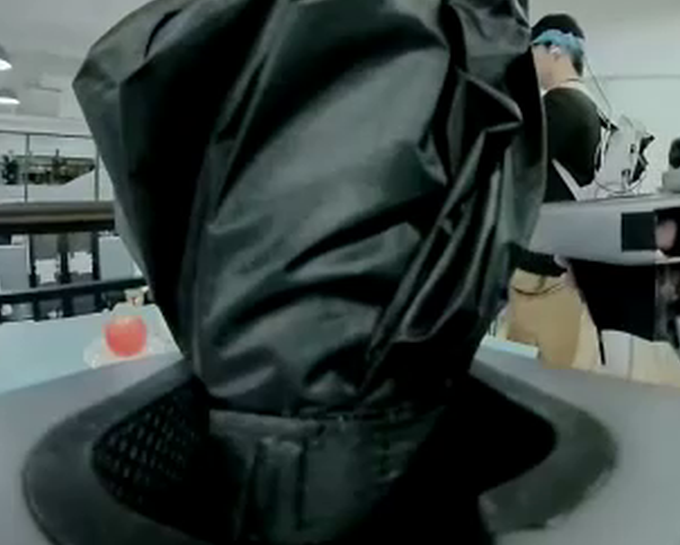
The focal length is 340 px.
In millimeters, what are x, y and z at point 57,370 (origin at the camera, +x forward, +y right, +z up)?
(532, -511, -211)

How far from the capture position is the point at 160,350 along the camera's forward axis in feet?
2.099

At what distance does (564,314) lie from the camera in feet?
3.089

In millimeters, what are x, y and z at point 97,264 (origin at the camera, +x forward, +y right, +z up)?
(6893, -5515, -73)

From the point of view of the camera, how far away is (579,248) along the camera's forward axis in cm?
15.7

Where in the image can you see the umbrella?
[325, 221]

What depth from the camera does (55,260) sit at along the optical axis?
6359mm

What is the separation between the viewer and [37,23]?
2895 millimetres

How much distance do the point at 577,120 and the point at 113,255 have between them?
8762mm

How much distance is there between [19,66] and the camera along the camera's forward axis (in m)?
3.405

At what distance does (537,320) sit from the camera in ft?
3.223

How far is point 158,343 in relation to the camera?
65.8cm
